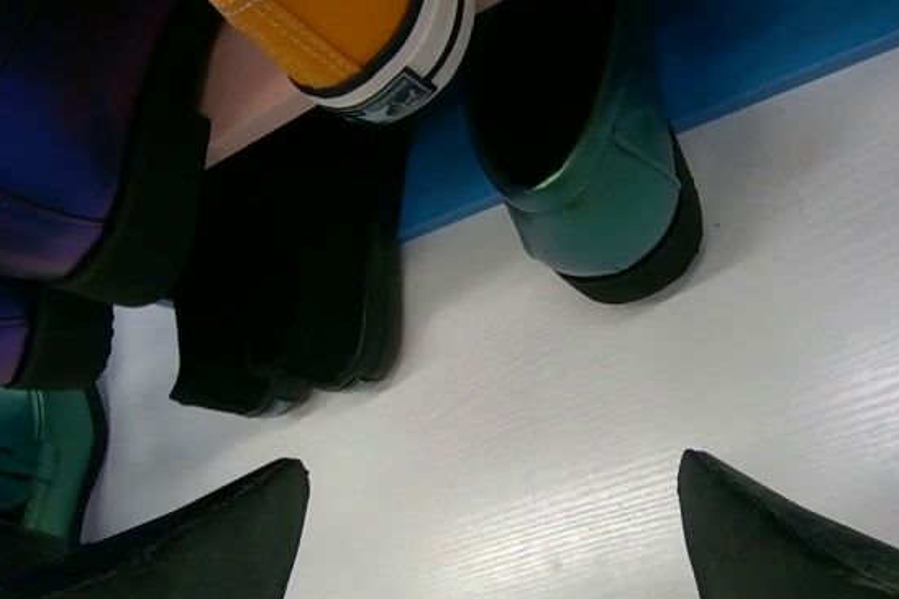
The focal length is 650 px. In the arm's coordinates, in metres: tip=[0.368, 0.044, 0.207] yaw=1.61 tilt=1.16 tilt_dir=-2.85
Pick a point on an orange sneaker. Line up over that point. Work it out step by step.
Orange sneaker: pixel (369, 51)
Where the gripper would land: (696, 497)
Gap right in the image ~ -0.039 m
Gap up in the image ~ 0.125 m
Image right, in the arm's axes = (cos(yaw), sin(yaw)) = (cos(1.61), sin(1.61)) = (-0.039, 0.999)
Image up, in the arm's axes = (-sin(yaw), cos(yaw)) = (-0.999, -0.039)
Move = gap right * image right + gap up * image up = -0.039 * (-0.039, 0.999) + 0.125 * (-0.999, -0.039) = (-0.123, -0.044) m
Target = tip + move = (0.368, 0.044) + (-0.123, -0.044) = (0.245, 0.000) m
Length of the move = sqrt((-0.123)**2 + (-0.044)**2) = 0.131 m
Lined up before the move (within 0.02 m)? 0.131 >= 0.02, so no
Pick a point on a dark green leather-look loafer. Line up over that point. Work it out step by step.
Dark green leather-look loafer: pixel (573, 138)
Where the gripper would land: (696, 497)
Gap right in the image ~ -0.002 m
Gap up in the image ~ 0.118 m
Image right, in the arm's axes = (cos(yaw), sin(yaw)) = (cos(1.61), sin(1.61)) = (-0.039, 0.999)
Image up, in the arm's axes = (-sin(yaw), cos(yaw)) = (-0.999, -0.039)
Move = gap right * image right + gap up * image up = -0.002 * (-0.039, 0.999) + 0.118 * (-0.999, -0.039) = (-0.118, -0.007) m
Target = tip + move = (0.368, 0.044) + (-0.118, -0.007) = (0.250, 0.037) m
Length of the move = sqrt((-0.118)**2 + (-0.007)**2) = 0.118 m
Lined up before the move (within 0.02 m)? 0.118 >= 0.02, so no
